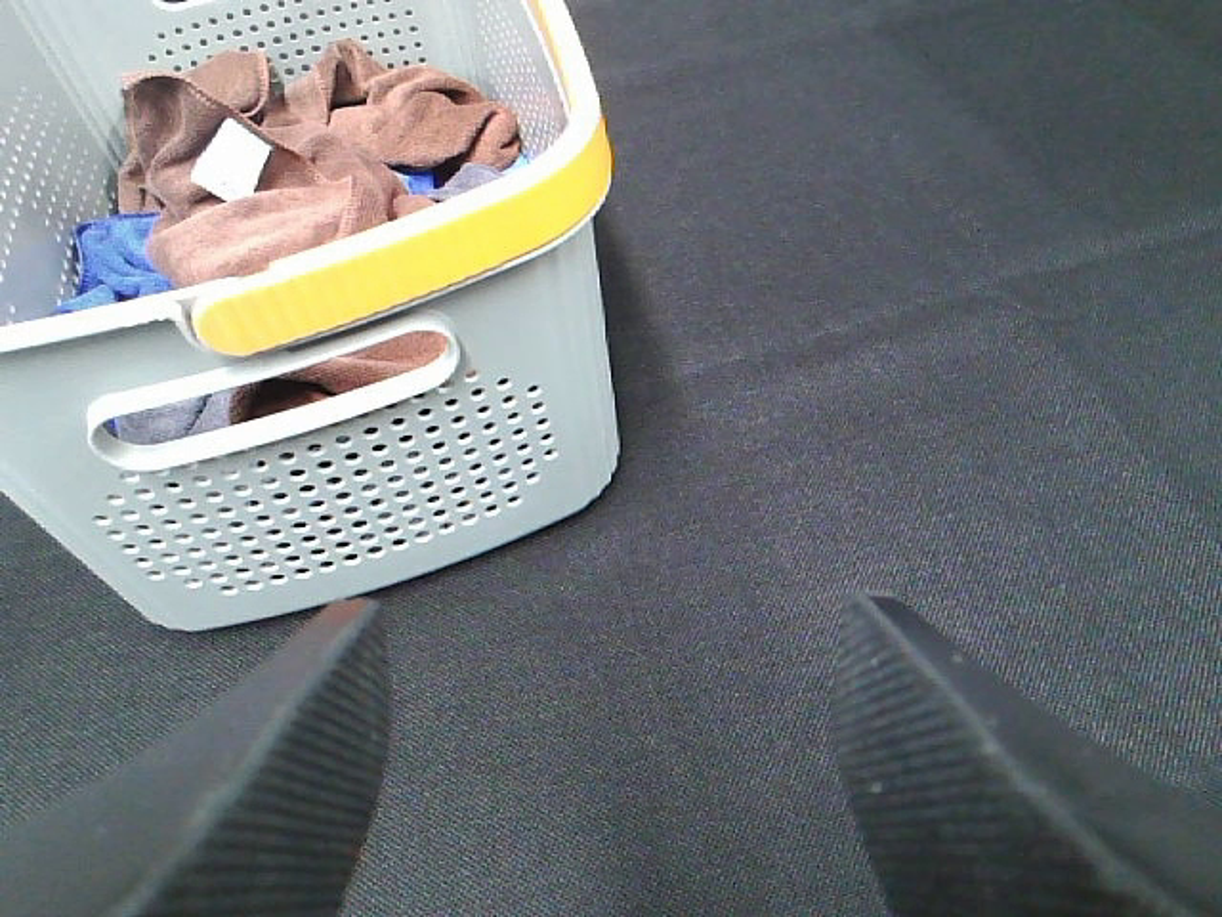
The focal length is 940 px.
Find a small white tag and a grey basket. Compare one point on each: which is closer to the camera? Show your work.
Small white tag: pixel (231, 159), depth ~ 44.1 cm
Grey basket: pixel (382, 478), depth ~ 36.2 cm
Depths: 36.2 < 44.1
Closer to the camera: grey basket
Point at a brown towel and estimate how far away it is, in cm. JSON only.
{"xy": [335, 172], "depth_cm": 48.3}
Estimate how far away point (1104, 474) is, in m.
0.422
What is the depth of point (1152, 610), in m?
0.379
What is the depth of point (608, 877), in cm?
33.9
